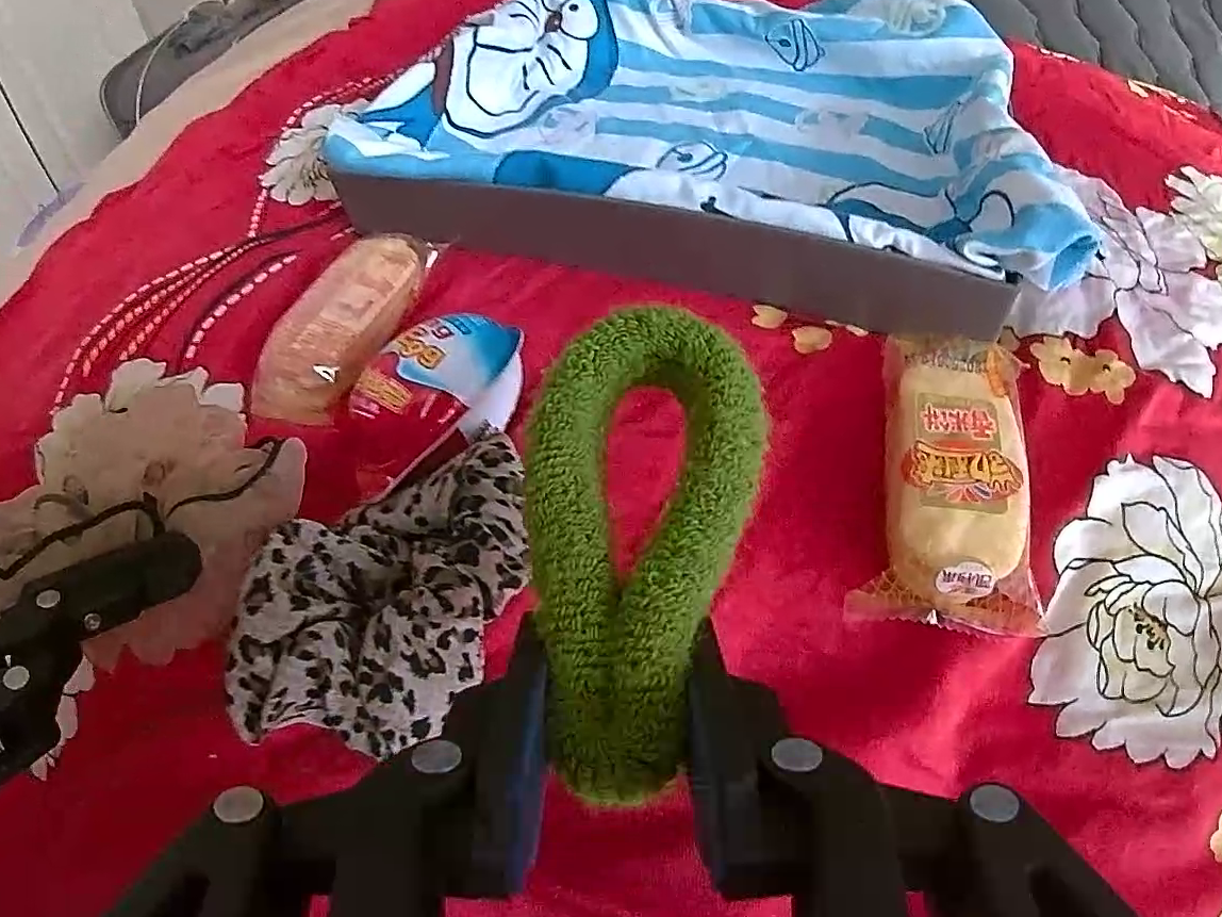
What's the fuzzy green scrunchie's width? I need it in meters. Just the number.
0.035
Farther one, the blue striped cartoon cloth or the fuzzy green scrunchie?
blue striped cartoon cloth
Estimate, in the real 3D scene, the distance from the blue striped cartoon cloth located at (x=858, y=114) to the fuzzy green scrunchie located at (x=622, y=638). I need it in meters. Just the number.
0.319
